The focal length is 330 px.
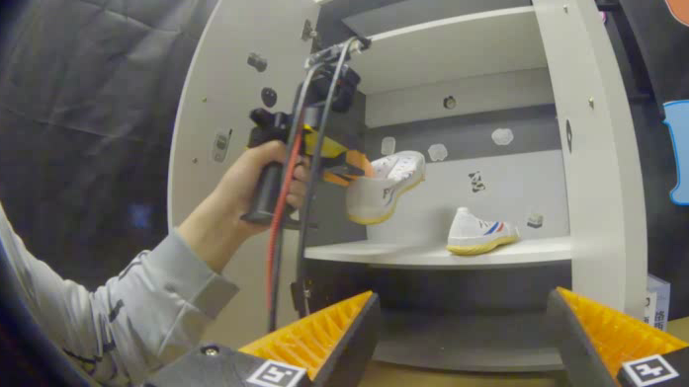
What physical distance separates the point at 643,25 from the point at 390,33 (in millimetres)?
743

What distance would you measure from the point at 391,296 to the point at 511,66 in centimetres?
72.0

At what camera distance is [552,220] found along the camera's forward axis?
22.68 inches

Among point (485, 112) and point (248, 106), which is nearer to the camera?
point (248, 106)

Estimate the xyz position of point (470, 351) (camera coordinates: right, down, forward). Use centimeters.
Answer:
(17.4, 29.8, 42.5)

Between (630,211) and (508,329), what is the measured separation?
0.472 metres

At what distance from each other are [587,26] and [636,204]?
139 millimetres

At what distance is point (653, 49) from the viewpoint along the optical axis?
0.446 m

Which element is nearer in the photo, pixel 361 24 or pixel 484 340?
pixel 484 340

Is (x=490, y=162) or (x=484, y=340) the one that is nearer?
(x=484, y=340)

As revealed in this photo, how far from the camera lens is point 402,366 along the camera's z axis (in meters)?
0.587

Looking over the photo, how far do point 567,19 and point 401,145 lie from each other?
0.618 metres

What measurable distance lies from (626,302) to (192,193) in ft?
1.595

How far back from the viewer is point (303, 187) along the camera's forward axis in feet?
1.179

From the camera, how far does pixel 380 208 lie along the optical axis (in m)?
0.491

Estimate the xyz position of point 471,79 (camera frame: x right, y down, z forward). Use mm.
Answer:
(300, -324, 689)

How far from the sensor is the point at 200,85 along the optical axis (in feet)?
1.400

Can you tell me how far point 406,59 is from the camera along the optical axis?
63.3 centimetres

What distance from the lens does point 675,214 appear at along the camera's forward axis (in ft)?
1.442

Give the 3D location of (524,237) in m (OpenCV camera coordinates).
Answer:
(0.390, 0.121, 0.613)

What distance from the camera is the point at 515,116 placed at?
2.069 feet
